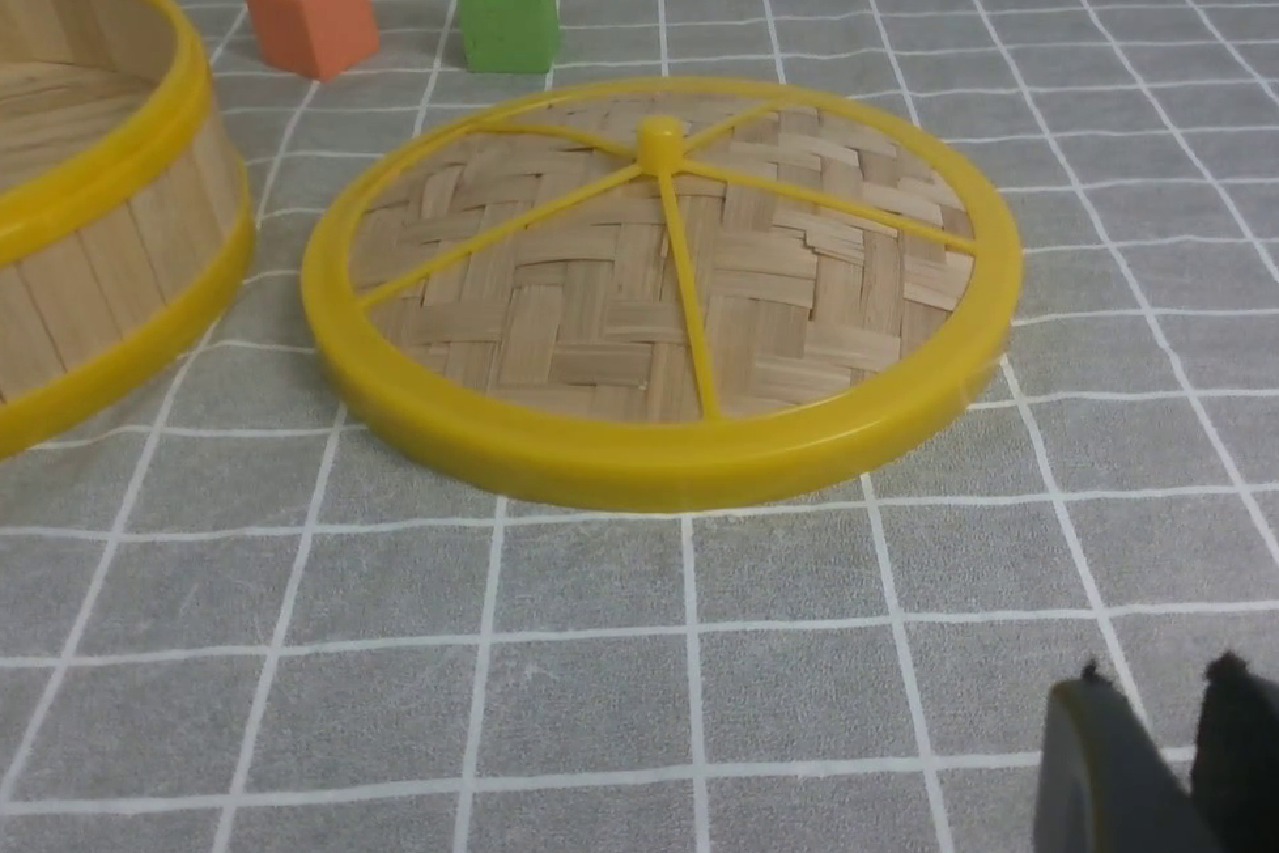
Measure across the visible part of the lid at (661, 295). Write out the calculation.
Physical size ≈ 21.4 cm
Endpoints: (302, 295), (1019, 295)
Size in pixels = 1019 - 302 = 717 px
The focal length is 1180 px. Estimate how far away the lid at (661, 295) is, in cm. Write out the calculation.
Depth = focal length * physical size / size in pixels = 1180 * 21.4 / 717 = 35.2 cm
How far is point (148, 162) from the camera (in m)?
0.337
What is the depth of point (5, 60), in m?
0.459
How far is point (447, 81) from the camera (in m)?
0.505
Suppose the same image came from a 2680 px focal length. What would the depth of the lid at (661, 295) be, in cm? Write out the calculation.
Depth = focal length * physical size / size in pixels = 2680 * 21.4 / 717 = 80.0 cm
